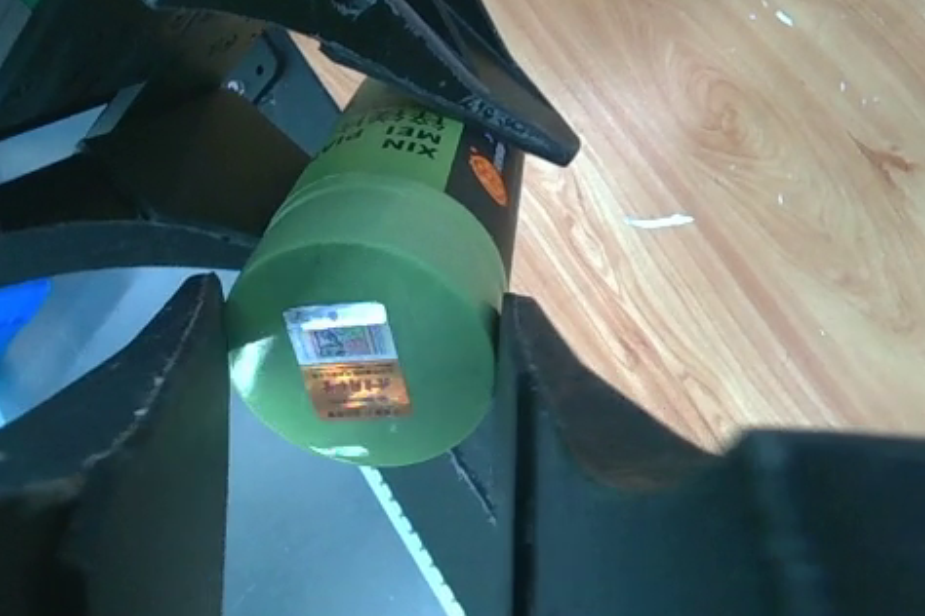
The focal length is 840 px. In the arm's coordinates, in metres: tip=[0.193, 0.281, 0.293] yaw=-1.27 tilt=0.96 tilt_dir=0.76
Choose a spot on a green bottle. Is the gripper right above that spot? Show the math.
Green bottle: pixel (369, 285)
Spot straight below the gripper: (726, 211)
Offset right in the image ≈ 0.007 m (measured parallel to the ground, though from here the point appears left of the landing spot)
Offset up in the image ≈ 0.006 m (measured parallel to the ground, though from here the point appears below the landing spot)
Image right, in the arm's axes = (cos(yaw), sin(yaw)) = (cos(-1.27), sin(-1.27)) = (0.296, -0.955)
Image up, in the arm's axes = (-sin(yaw), cos(yaw)) = (0.955, 0.296)
Move = offset right * image right + offset up * image up = 0.007 * (0.296, -0.955) + 0.006 * (0.955, 0.296) = (0.008, -0.005) m
New position = tip + move = (0.193, 0.281) + (0.008, -0.005) = (0.201, 0.276) m
Length of the move = sqrt(0.008^2 + (-0.005)^2) = 0.009 m
Lined up (within 0.02 m)? 0.009 < 0.02, so yes
